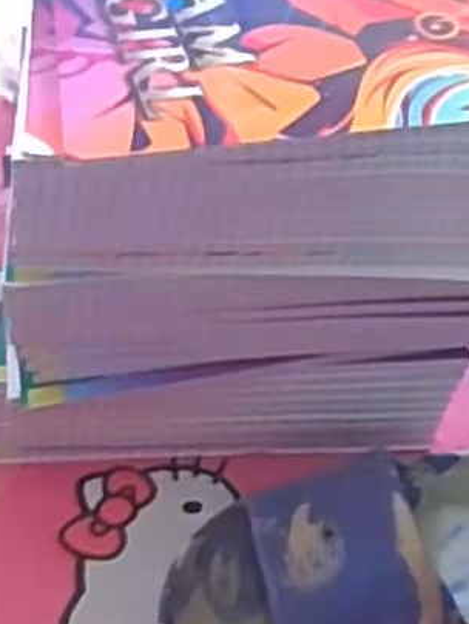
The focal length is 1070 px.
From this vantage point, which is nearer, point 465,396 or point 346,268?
point 346,268

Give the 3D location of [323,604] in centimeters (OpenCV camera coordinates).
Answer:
(3.2, 10.3, 39.3)

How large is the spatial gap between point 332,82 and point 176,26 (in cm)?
6.2

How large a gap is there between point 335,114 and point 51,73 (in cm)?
9.7

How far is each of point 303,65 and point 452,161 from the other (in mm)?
62

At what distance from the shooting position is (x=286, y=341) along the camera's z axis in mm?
431

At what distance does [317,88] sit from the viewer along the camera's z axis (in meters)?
0.355

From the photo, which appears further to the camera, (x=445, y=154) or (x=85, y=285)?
(x=85, y=285)

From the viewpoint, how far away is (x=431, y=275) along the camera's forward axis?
403mm

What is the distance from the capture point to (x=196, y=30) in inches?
14.81

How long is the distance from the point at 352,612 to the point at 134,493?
0.388ft

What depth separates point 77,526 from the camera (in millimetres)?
461

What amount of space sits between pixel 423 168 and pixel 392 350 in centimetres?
10.3

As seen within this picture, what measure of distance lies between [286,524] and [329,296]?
0.087 metres

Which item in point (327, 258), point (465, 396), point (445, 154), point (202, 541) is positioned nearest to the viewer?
point (445, 154)

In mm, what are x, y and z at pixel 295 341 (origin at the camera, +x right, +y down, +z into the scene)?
(25, 11, 432)

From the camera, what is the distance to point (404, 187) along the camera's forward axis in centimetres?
36.8

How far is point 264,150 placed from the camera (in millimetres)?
343

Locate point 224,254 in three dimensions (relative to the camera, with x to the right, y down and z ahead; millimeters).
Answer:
(-3, -21, 391)

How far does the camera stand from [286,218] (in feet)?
1.238

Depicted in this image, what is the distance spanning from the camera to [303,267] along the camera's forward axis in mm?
397

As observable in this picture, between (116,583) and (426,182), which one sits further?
(116,583)

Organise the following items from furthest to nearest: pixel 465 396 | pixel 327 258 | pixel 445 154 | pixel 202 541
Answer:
pixel 465 396 → pixel 202 541 → pixel 327 258 → pixel 445 154
